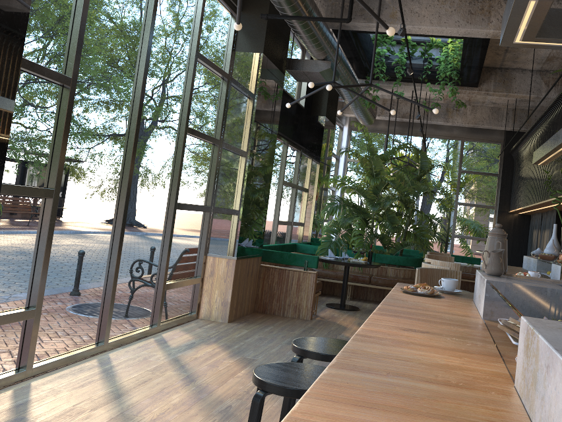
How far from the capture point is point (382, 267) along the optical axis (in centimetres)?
1163

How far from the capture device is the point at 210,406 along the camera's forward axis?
415 centimetres

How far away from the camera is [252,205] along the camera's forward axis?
24.5 feet

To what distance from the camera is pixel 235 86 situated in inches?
284

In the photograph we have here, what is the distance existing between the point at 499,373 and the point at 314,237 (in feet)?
32.5

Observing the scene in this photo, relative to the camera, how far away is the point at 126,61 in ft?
16.8

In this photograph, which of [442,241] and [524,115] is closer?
[524,115]

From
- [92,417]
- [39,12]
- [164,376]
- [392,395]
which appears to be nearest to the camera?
[392,395]

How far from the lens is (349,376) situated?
1.21m

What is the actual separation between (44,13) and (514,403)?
401cm

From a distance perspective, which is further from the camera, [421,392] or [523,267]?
[523,267]

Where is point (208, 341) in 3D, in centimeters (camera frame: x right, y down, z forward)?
(-71, 130, 610)

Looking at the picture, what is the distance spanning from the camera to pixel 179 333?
6.30 metres

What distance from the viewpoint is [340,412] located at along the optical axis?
0.98m

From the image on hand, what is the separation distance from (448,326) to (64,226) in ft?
11.4

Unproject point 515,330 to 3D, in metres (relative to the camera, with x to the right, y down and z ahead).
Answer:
(0.54, 0.28, 1.32)

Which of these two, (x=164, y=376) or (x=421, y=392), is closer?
(x=421, y=392)

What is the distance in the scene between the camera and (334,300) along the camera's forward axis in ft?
32.8

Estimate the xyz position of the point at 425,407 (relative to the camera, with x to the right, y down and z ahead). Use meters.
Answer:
(0.26, 0.35, 1.05)

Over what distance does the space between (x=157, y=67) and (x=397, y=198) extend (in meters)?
6.05

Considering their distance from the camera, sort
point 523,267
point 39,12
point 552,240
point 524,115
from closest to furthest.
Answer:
point 39,12
point 552,240
point 523,267
point 524,115

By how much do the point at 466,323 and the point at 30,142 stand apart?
3269mm

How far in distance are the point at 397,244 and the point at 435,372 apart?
9.84 meters
